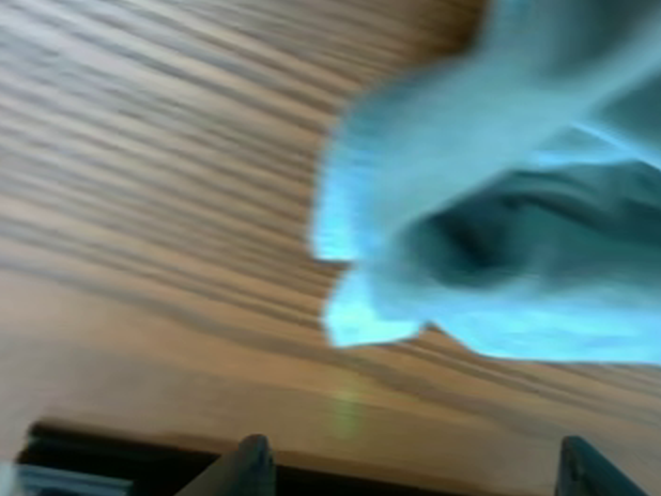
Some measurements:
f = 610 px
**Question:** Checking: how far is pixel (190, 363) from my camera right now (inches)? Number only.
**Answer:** 9.6

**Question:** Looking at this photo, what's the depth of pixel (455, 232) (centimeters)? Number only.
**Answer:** 15.1

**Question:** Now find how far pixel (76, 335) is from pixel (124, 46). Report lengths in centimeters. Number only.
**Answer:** 13.2

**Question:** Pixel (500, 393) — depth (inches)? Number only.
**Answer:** 9.3

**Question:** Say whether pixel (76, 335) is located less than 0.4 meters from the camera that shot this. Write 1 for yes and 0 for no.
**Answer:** 1

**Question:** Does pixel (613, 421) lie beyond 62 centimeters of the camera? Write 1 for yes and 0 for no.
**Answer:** 0

